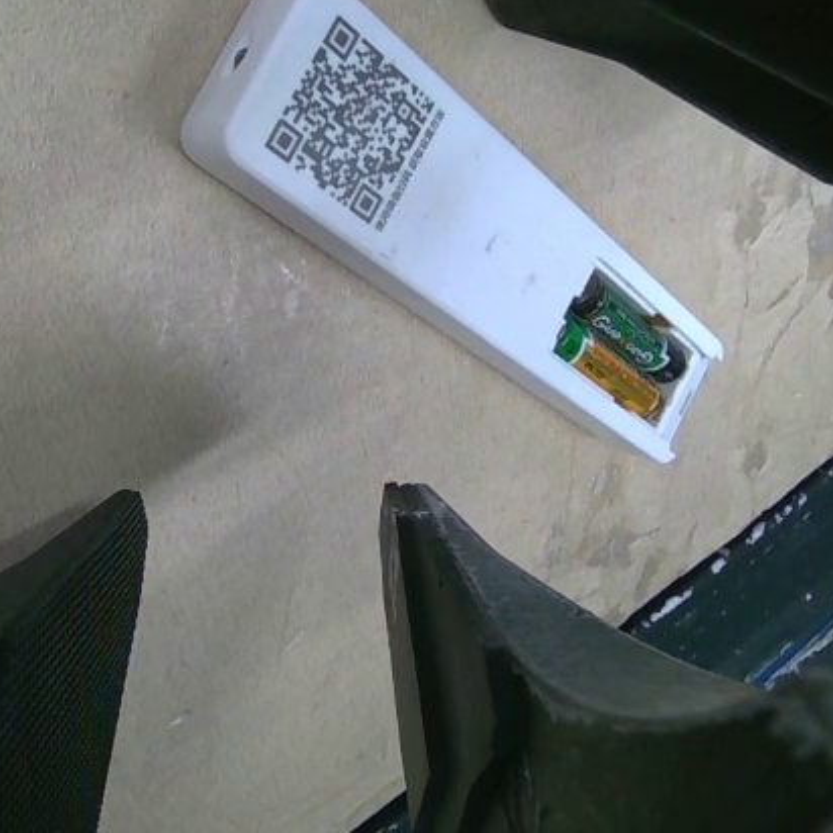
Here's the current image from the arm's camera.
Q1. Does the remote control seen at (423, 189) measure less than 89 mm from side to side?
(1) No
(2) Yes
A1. (2) Yes

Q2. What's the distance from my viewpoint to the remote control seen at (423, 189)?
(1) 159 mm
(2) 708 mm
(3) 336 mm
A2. (1) 159 mm

